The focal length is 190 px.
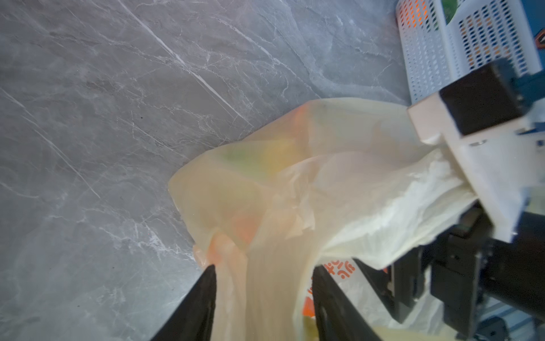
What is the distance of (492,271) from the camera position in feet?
0.36

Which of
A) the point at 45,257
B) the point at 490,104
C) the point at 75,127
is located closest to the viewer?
the point at 490,104

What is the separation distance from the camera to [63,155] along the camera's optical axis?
258mm

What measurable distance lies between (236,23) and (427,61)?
384 mm

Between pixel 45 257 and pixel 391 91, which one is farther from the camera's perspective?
pixel 391 91

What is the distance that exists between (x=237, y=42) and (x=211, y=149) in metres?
0.20

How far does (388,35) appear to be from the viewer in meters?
0.46

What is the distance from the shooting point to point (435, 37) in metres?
0.36

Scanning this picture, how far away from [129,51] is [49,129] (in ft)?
0.50

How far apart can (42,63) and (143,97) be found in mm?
136

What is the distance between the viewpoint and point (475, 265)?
10.2 cm

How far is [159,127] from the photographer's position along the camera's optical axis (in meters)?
0.29

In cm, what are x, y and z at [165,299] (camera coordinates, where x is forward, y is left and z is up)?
(25.8, 13.6, -16.6)

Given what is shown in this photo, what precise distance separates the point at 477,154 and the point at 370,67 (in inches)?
15.48

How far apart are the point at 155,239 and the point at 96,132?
16.5cm

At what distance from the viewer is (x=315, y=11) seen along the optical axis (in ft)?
1.35

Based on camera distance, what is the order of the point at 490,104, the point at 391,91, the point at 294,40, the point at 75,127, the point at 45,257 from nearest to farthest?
the point at 490,104 → the point at 45,257 → the point at 75,127 → the point at 294,40 → the point at 391,91

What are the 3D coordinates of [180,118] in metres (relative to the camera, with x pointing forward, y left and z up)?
(0.303, 0.136, 0.072)

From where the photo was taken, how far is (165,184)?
0.28 m

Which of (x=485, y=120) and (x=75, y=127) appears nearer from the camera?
(x=485, y=120)

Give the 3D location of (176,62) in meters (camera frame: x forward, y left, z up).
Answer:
(0.317, 0.148, 0.162)

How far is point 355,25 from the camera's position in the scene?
43.5cm

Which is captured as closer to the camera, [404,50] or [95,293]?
[95,293]
